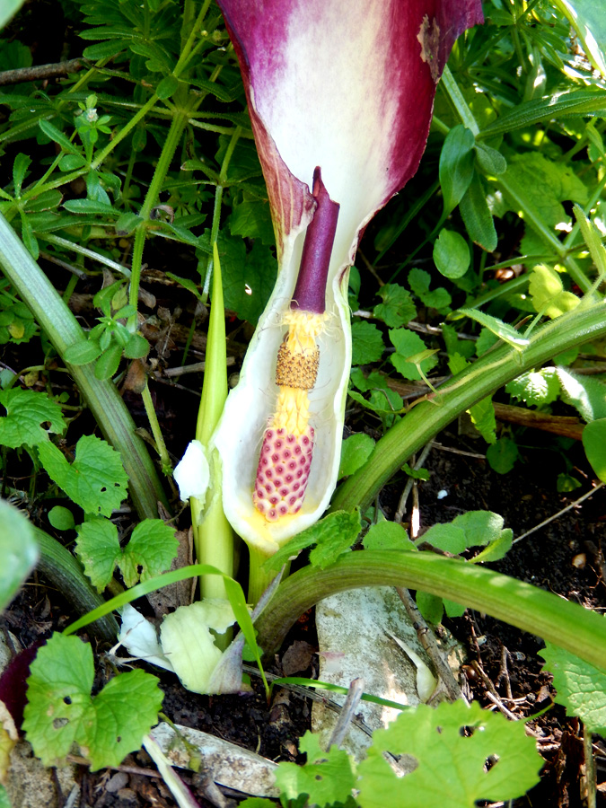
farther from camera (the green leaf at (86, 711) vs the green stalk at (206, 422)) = the green stalk
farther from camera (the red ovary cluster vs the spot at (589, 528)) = the spot at (589, 528)
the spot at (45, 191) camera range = 28.5 centimeters
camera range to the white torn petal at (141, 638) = 26.6 centimeters
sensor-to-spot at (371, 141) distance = 27.7 centimeters
